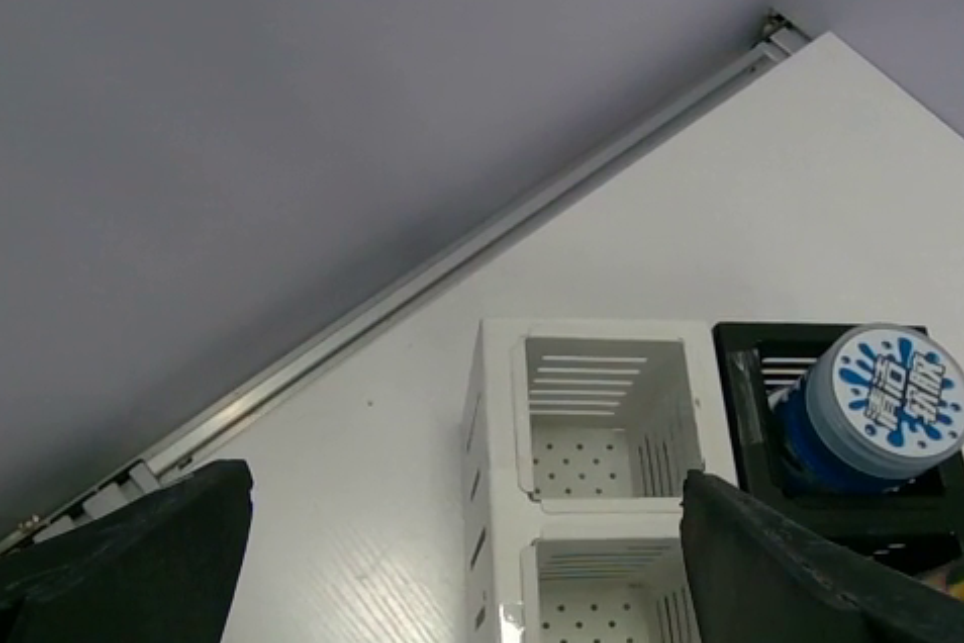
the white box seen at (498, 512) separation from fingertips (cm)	17.1
